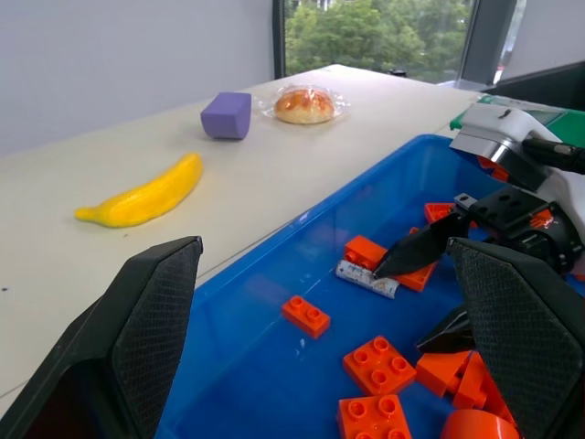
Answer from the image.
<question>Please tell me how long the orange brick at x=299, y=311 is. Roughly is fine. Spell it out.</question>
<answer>Three centimetres</answer>
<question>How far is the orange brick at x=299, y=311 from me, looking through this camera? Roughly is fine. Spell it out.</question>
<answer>Twenty-four centimetres</answer>
